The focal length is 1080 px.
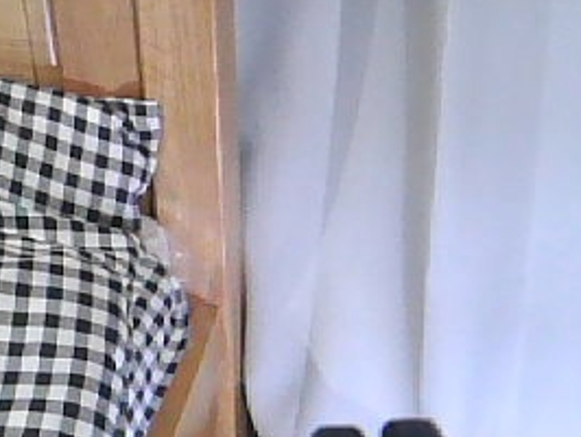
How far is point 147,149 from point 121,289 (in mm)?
155

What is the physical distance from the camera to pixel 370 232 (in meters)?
0.996

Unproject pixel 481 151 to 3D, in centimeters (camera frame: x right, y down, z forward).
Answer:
(16.4, -5.7, 91.8)

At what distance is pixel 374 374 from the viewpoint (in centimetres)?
103.2

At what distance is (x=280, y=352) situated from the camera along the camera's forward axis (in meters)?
1.044

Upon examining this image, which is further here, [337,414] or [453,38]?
[337,414]

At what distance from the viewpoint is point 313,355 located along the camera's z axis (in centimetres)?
104.0

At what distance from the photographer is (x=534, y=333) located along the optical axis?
3.338 feet

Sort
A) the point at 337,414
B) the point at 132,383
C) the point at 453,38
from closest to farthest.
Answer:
the point at 132,383, the point at 453,38, the point at 337,414

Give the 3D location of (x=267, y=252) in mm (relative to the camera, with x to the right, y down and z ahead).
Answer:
(-21, 32, 1017)

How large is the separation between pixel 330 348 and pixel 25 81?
1.218 ft

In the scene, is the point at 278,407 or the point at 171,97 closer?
the point at 171,97

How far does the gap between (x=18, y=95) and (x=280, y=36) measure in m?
0.228

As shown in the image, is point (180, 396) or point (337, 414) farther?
point (337, 414)

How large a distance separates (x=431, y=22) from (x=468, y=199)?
0.539 feet

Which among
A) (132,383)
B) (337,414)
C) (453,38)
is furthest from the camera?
(337,414)

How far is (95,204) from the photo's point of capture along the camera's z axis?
0.865 meters

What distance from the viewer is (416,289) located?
983 mm

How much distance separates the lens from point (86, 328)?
73.1 cm

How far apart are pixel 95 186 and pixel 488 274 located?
360mm

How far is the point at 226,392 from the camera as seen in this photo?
3.396 ft

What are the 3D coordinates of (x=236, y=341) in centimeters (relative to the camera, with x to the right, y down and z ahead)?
(-5.0, 11.7, 103.1)

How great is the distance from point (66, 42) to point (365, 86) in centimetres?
25.7
